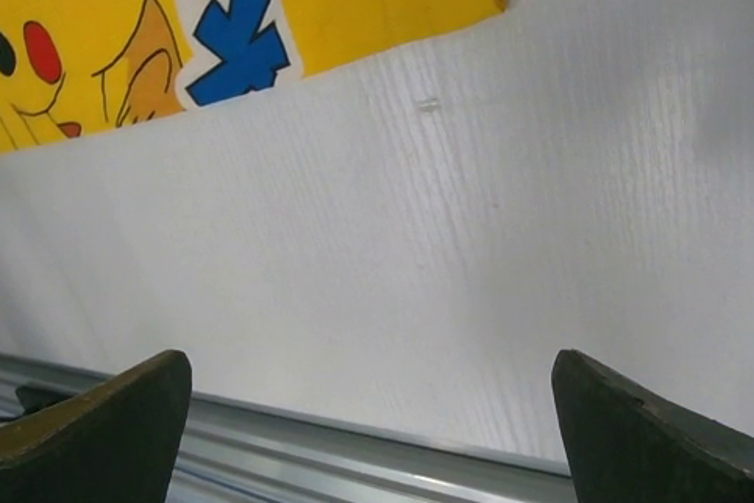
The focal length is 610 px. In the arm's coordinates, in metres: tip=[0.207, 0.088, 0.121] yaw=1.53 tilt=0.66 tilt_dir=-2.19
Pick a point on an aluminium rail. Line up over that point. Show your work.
Aluminium rail: pixel (355, 466)
Where the gripper would land: (535, 203)
Gap right in the image ≈ -0.090 m
Gap up in the image ≈ -0.201 m
Image right, in the arm's axes = (cos(yaw), sin(yaw)) = (cos(1.53), sin(1.53)) = (0.041, 0.999)
Image up, in the arm's axes = (-sin(yaw), cos(yaw)) = (-0.999, 0.041)
Move = gap right × image right + gap up × image up = -0.090 × (0.041, 0.999) + (-0.201) × (-0.999, 0.041) = (0.197, -0.098) m
Target = tip + move = (0.207, 0.088) + (0.197, -0.098) = (0.404, -0.010) m
Length of the move = √(0.197² + (-0.098)²) = 0.220 m
Lined up before the move (within 0.02 m)? 0.220 ≥ 0.02, so no
